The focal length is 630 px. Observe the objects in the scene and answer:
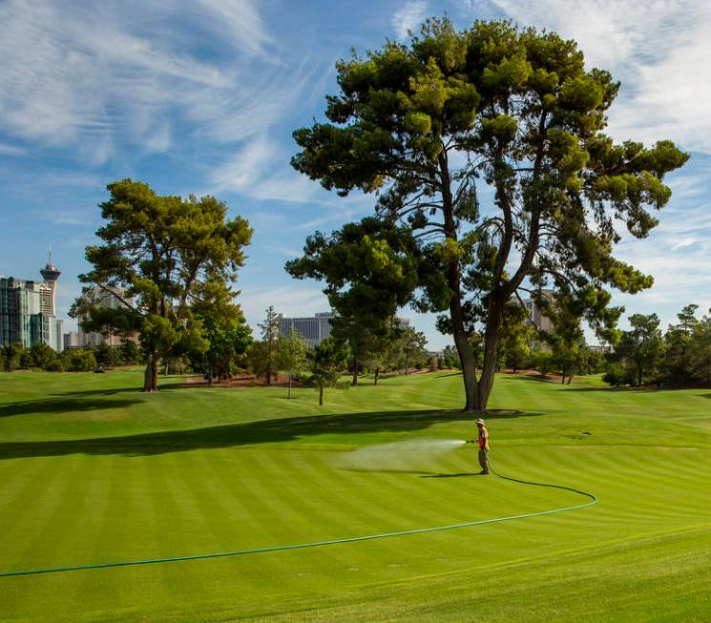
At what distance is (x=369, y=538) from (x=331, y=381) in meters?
40.8

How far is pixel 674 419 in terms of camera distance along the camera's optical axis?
1423 inches

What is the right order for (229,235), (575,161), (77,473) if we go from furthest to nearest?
(229,235)
(575,161)
(77,473)

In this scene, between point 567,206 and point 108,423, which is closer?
point 567,206

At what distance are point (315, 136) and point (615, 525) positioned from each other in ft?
76.1

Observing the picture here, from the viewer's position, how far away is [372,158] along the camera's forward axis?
28.3 m

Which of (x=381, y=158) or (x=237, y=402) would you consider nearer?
(x=381, y=158)

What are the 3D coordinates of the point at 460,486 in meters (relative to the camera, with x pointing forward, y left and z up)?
(15.16, -2.52, -4.19)

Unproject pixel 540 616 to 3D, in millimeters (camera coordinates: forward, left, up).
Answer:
(5988, -1753, -2892)

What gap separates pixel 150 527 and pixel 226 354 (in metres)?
63.3

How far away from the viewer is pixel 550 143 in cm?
2883

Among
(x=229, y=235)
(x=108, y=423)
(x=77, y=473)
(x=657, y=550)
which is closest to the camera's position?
(x=657, y=550)

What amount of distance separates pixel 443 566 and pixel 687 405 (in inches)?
1931

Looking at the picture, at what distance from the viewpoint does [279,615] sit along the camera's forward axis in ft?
21.6

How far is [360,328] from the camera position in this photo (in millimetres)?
29578

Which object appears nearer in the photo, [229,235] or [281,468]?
[281,468]

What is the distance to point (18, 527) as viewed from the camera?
10500mm

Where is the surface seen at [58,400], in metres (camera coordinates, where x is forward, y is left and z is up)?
(39.31, 18.45, -5.52)

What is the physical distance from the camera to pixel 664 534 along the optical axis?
992cm

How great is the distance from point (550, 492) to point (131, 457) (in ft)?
39.9

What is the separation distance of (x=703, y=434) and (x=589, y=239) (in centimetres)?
931

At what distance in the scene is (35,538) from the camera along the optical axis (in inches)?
388

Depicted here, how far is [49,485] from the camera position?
1445cm
